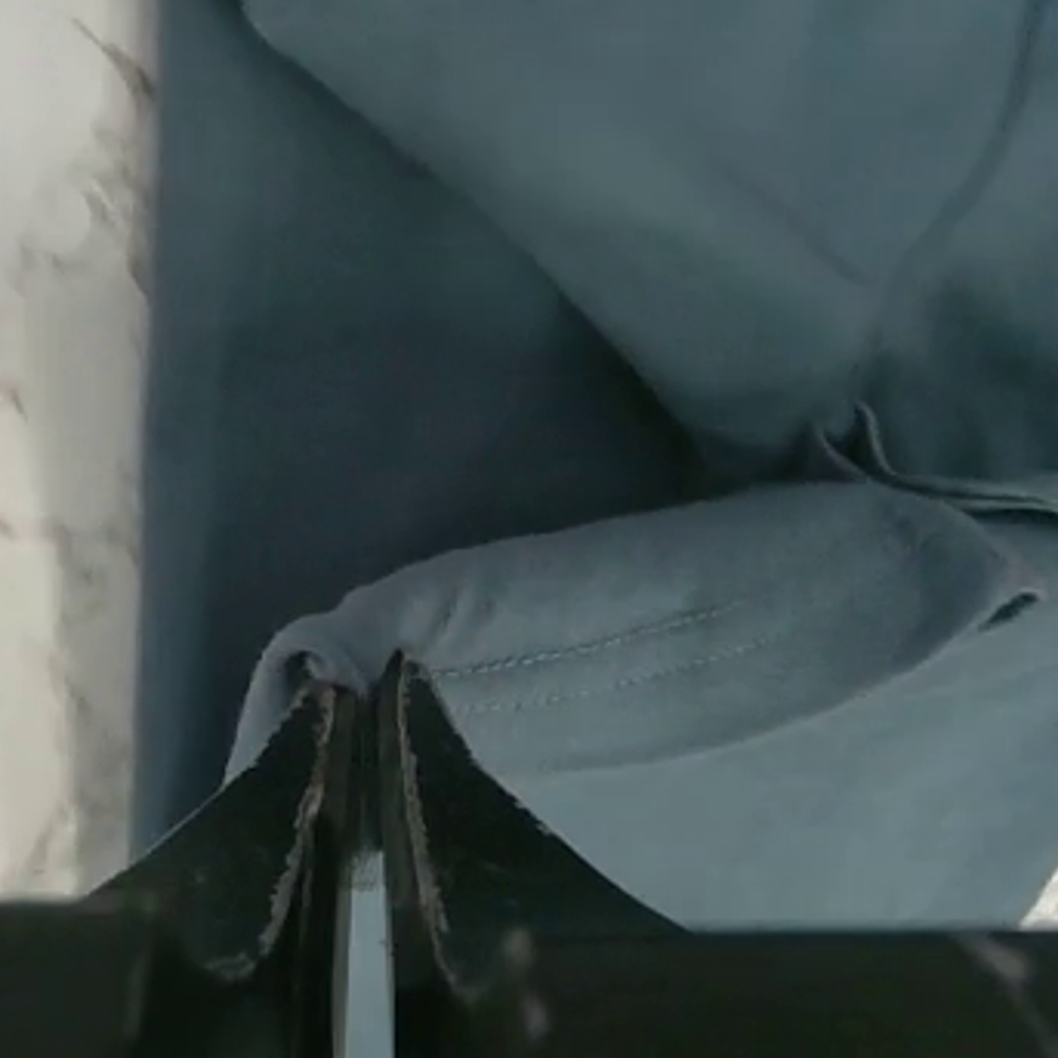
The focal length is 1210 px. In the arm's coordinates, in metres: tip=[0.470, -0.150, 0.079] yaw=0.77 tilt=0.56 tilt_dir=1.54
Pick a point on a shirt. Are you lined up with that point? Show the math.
Shirt: at (701, 248)
Where the gripper would land: (218, 488)
Error right in the picture ≈ 0.075 m
Error up in the picture ≈ 0.036 m
Picture right, in the arm's axes = (cos(yaw), sin(yaw)) = (cos(0.77), sin(0.77)) = (0.718, 0.696)
Picture up, in the arm's axes = (-sin(yaw), cos(yaw)) = (-0.696, 0.718)
Move = error right × picture right + error up × picture up = 0.075 × (0.718, 0.696) + 0.036 × (-0.696, 0.718) = (0.029, 0.078) m
Goal = tip + move = (0.470, -0.150) + (0.029, 0.078) = (0.499, -0.072) m
Distance to move = √(0.029² + 0.078²) = 0.083 m
Lined up (within 0.02 m)? 0.083 ≥ 0.02, so no
